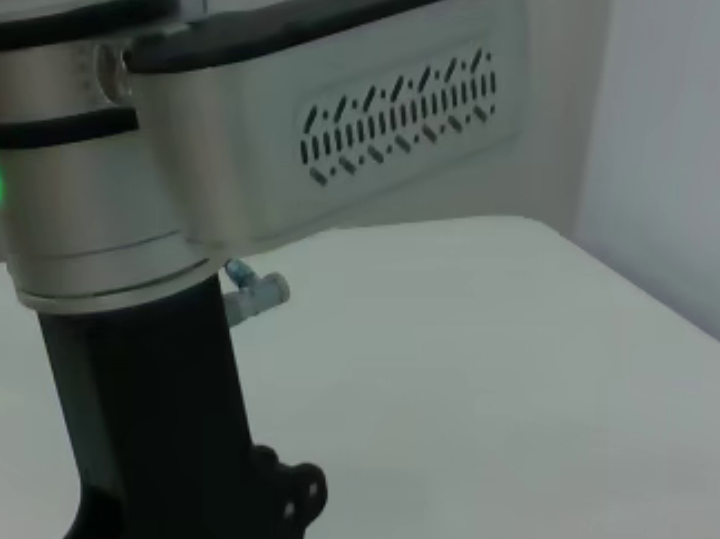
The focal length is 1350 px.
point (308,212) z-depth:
29.4 cm
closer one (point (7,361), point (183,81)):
Point (183,81)
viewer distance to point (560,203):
92.7 cm
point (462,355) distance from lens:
67.1 cm
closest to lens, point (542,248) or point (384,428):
Point (384,428)
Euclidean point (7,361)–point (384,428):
18.6 cm
